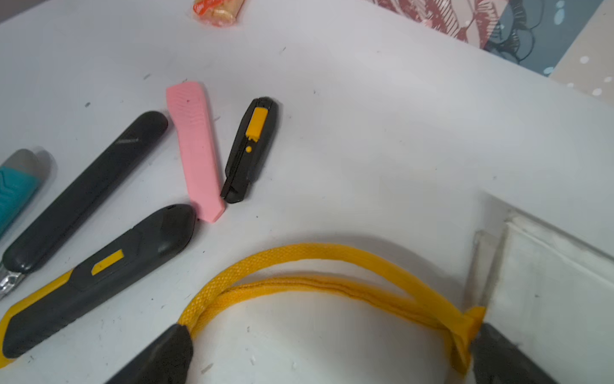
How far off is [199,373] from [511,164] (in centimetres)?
30.7

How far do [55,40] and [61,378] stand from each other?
0.327 m

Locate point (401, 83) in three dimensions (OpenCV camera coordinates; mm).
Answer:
(108, -115, 313)

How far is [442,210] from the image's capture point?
0.245 m

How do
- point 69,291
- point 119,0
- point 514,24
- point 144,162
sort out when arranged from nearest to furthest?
point 69,291
point 144,162
point 514,24
point 119,0

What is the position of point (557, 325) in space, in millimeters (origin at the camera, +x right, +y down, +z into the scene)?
(185, 92, 205)

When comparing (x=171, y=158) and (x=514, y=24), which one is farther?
(x=514, y=24)

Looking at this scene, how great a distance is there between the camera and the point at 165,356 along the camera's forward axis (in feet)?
0.290

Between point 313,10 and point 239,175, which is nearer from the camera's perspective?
point 239,175

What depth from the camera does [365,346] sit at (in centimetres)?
20.2

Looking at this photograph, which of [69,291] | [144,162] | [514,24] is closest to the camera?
[69,291]

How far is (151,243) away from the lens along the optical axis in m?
0.208

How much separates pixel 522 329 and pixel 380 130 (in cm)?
18.9

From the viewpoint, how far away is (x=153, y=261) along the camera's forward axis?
0.676ft

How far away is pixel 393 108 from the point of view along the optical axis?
296mm

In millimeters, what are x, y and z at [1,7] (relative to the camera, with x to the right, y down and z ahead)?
(-390, -222, 387)

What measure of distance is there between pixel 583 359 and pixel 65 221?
0.384 metres

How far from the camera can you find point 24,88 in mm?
303

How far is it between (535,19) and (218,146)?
40.8 centimetres

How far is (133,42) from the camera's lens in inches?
13.28

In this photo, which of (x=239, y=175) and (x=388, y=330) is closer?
(x=388, y=330)

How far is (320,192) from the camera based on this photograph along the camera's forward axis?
253 mm

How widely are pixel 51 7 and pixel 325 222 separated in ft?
1.386
